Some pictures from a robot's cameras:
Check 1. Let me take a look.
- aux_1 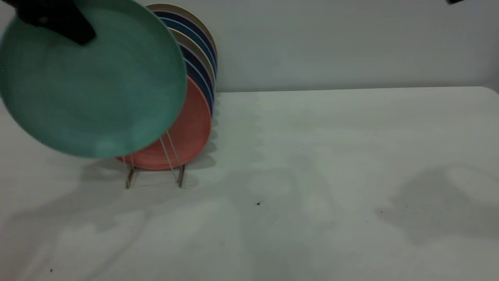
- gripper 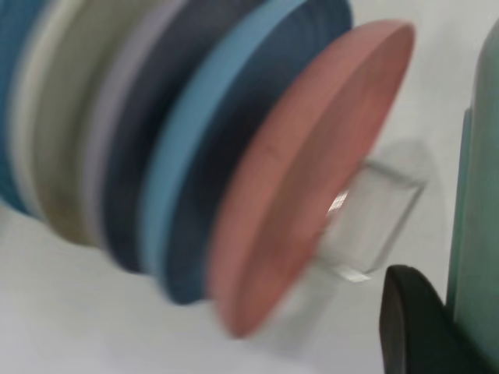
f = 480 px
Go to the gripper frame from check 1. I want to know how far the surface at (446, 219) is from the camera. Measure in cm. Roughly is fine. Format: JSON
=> {"result_cm": 37}
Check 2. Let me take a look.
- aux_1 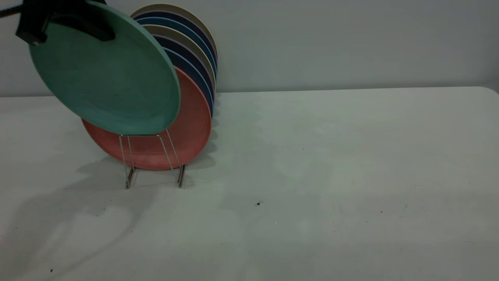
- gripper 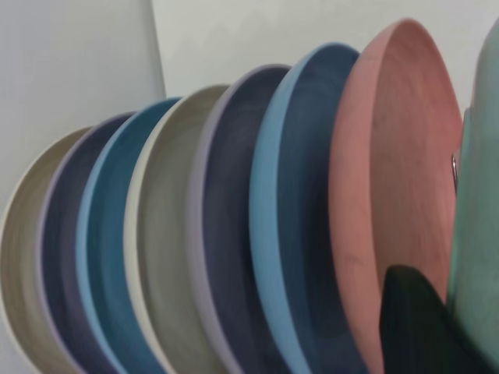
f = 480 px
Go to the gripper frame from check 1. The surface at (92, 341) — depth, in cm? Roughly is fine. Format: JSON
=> {"result_cm": 41}
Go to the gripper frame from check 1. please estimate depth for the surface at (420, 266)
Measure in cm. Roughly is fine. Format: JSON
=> {"result_cm": 37}
